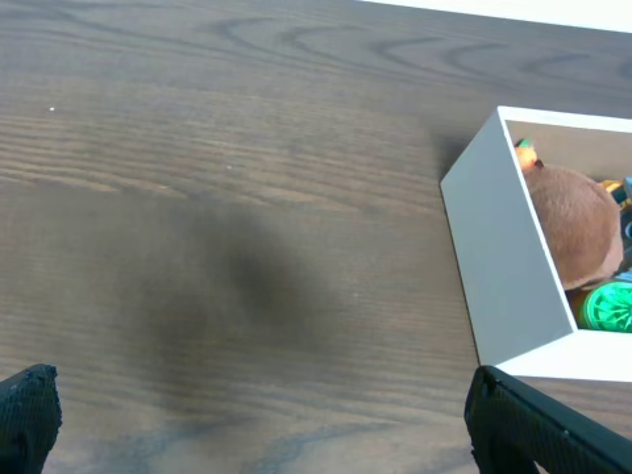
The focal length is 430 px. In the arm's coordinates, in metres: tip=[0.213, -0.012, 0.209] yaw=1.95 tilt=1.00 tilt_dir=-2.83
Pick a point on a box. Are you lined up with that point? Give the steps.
Box: pixel (533, 342)
Spot straight below the gripper: (219, 459)
Gap right in the picture ≈ 0.197 m
Gap up in the picture ≈ 0.065 m
Picture right, in the arm's axes = (cos(yaw), sin(yaw)) = (cos(1.95), sin(1.95)) = (-0.370, 0.929)
Picture up, in the arm's axes = (-sin(yaw), cos(yaw)) = (-0.929, -0.370)
Move = gap right × picture right + gap up × picture up = 0.197 × (-0.370, 0.929) + 0.065 × (-0.929, -0.370) = (-0.133, 0.159) m
Target = tip + move = (0.213, -0.012) + (-0.133, 0.159) = (0.080, 0.147) m
Distance to move = √((-0.133)² + 0.159²) = 0.207 m
Lined up (within 0.02 m)? 0.207 ≥ 0.02, so no
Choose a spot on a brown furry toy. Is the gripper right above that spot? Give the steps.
Brown furry toy: pixel (577, 208)
Spot straight below the gripper: (219, 459)
Gap right in the picture ≈ 0.248 m
Gap up in the picture ≈ 0.158 m
Picture right, in the arm's axes = (cos(yaw), sin(yaw)) = (cos(1.95), sin(1.95)) = (-0.370, 0.929)
Picture up, in the arm's axes = (-sin(yaw), cos(yaw)) = (-0.929, -0.370)
Move = gap right × picture right + gap up × picture up = 0.248 × (-0.370, 0.929) + 0.158 × (-0.929, -0.370) = (-0.239, 0.172) m
Target = tip + move = (0.213, -0.012) + (-0.239, 0.172) = (-0.026, 0.160) m
Distance to move = √((-0.239)² + 0.172²) = 0.294 m
Lined up (within 0.02 m)? 0.294 ≥ 0.02, so no
